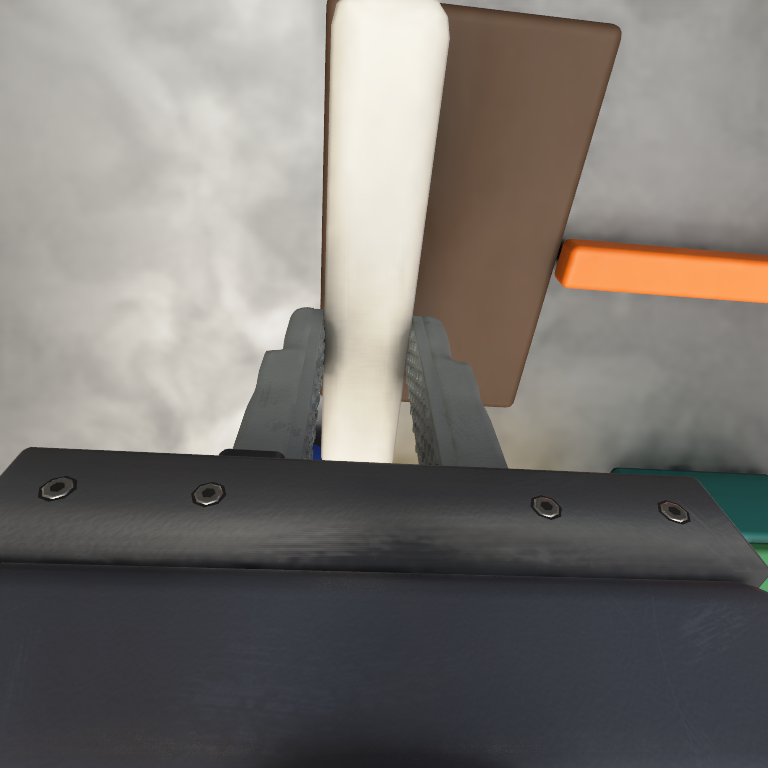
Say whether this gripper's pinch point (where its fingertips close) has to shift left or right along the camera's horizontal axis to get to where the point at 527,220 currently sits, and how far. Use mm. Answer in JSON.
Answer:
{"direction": "right", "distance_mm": 64}

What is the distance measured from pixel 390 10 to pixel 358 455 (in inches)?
5.08

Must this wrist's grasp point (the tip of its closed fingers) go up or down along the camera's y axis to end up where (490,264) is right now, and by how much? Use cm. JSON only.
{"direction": "up", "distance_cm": 3.5}

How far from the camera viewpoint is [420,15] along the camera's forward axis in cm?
10.6

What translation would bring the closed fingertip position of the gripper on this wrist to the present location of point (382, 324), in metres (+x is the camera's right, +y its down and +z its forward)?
(0.006, -0.003, -0.017)

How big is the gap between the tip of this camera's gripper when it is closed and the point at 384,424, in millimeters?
31

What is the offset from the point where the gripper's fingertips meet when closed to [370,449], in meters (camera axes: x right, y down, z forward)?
(0.001, 0.039, 0.011)

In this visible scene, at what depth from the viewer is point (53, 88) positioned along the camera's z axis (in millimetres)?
171

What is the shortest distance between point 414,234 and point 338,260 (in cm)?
2.2

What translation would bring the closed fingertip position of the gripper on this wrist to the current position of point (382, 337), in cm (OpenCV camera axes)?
(0.6, 0.1, -1.4)

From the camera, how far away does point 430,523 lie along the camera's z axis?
6.9cm

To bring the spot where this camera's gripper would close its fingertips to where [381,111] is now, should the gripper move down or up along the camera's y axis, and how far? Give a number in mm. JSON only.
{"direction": "up", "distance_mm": 50}

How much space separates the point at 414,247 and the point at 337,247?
0.071 ft

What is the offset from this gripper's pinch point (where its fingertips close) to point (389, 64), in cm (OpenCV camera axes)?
(0.7, -5.8, -5.3)

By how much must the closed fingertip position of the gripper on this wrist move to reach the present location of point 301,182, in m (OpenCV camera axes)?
(-0.027, -0.064, 0.028)

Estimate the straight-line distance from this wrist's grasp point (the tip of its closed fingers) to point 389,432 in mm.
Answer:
35

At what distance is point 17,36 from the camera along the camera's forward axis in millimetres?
162

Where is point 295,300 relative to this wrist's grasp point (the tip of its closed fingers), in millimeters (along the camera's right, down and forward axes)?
(-34, -22, 55)

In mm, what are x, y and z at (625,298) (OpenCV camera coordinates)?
(112, -40, 223)

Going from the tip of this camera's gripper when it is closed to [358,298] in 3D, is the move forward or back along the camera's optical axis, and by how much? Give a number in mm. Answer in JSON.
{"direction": "back", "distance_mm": 22}
